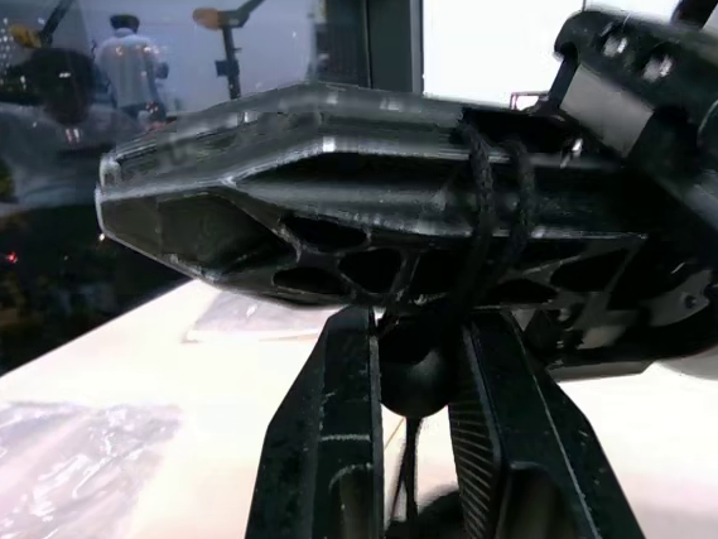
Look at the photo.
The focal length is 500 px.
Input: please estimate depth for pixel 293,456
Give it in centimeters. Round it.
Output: 6
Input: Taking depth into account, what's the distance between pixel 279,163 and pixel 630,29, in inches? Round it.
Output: 3
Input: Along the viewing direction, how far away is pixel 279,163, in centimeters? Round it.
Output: 7
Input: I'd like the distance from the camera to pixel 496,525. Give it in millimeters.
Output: 62
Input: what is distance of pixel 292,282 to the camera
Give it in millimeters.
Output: 78
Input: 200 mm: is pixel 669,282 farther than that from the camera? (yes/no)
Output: No.
